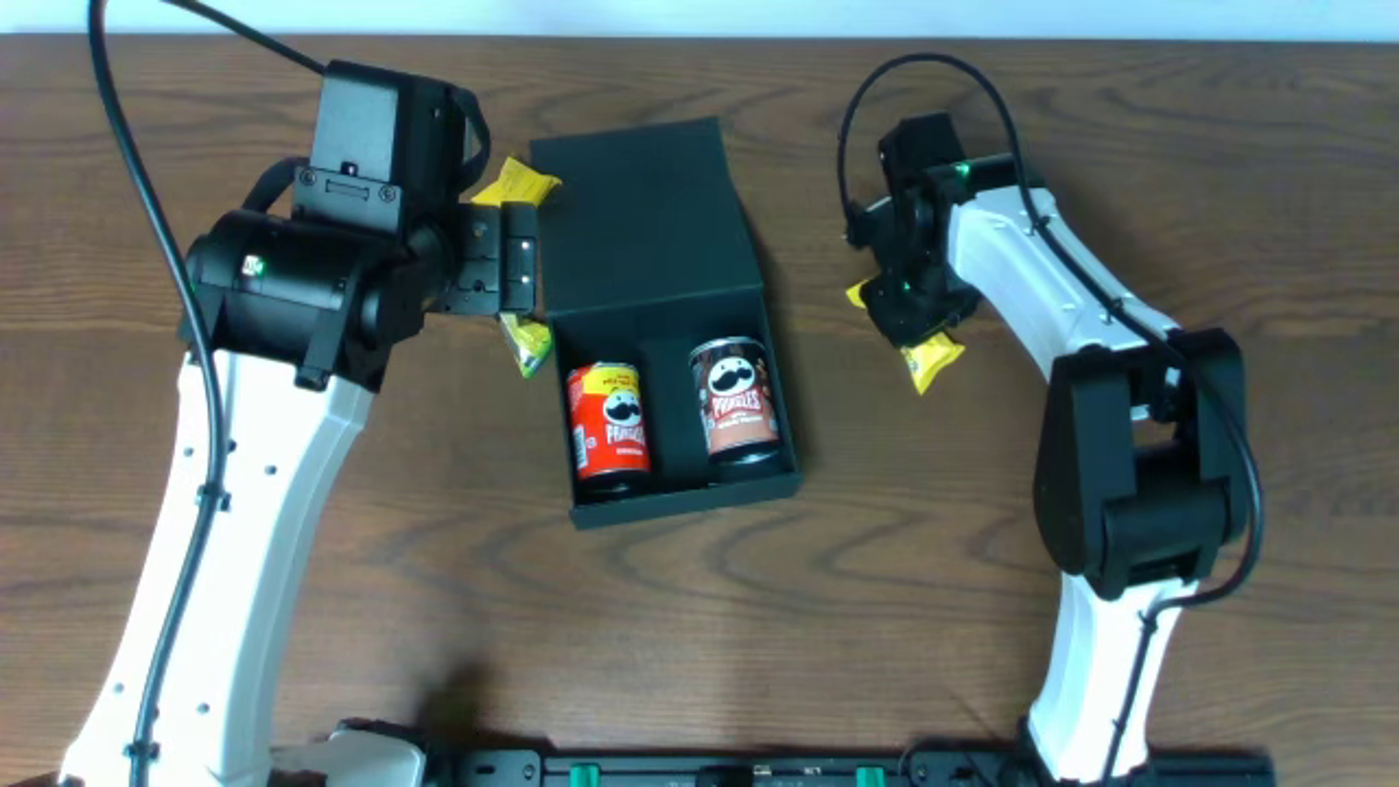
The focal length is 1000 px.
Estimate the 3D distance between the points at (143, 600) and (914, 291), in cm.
59.3
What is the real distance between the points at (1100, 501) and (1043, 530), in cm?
6.5
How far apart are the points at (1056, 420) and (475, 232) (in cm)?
34.1
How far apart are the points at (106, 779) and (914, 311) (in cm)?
64.9
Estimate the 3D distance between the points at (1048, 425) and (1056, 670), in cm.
19.9
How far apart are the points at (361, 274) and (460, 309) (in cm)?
18.4
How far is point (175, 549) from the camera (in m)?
0.387
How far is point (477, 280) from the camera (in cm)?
58.7
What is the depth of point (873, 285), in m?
0.855
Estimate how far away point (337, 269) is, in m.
0.404
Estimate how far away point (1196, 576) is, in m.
0.547
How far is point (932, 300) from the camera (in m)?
0.801
